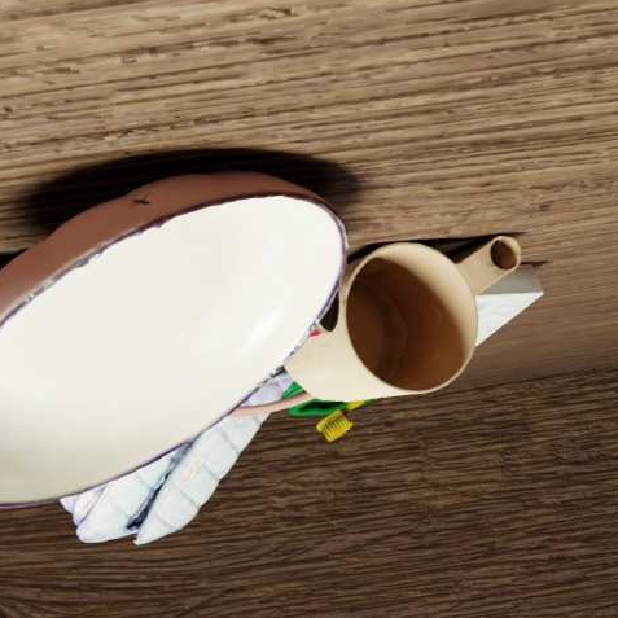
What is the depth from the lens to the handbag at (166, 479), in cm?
88.4
